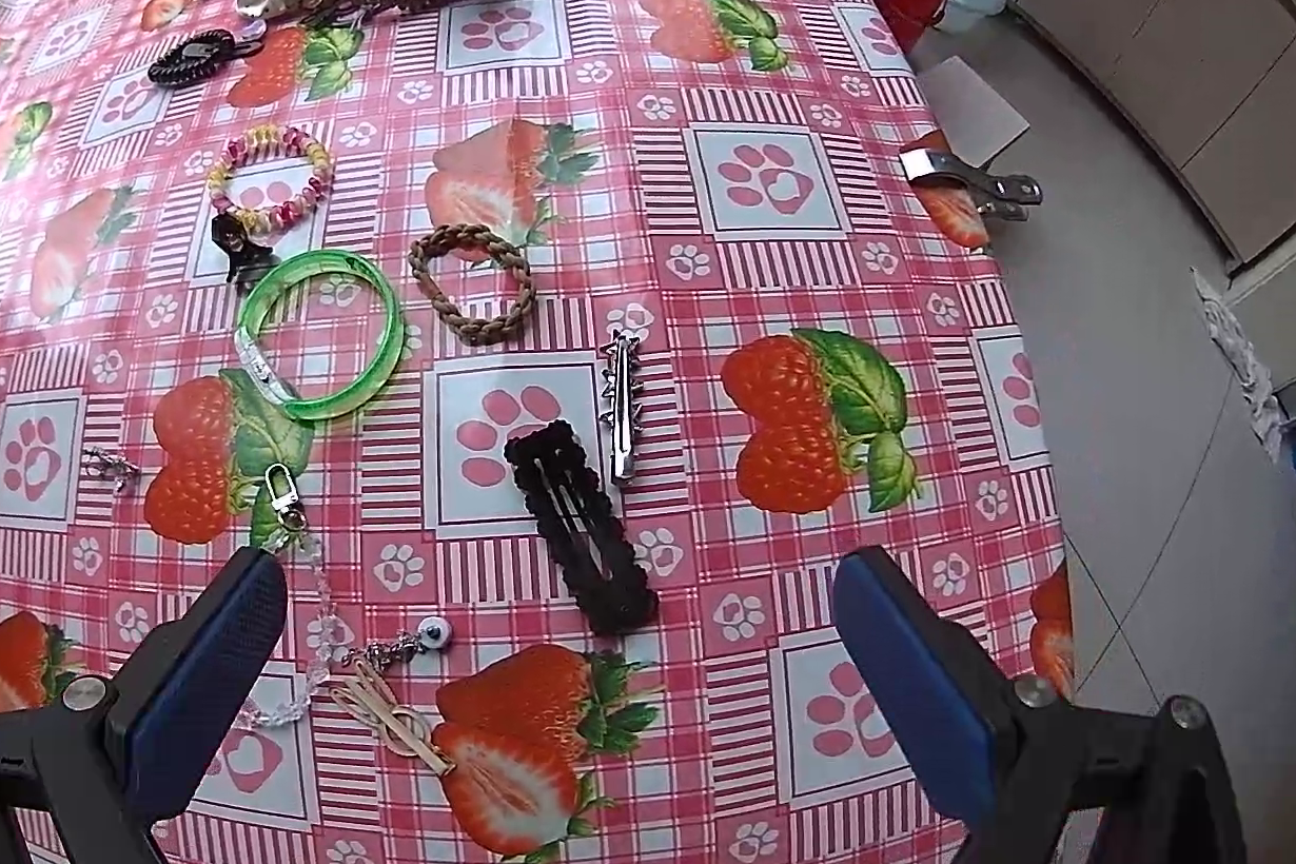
If this photo were placed immediately to the right of another photo, would the clasp be closer to the join than to this photo's outer edge?
Options: yes | no
yes
When the wrist drifts left in the image from above the black hair clip at (586, 531), is it going away from or toward the clasp?
Options: toward | away from
toward
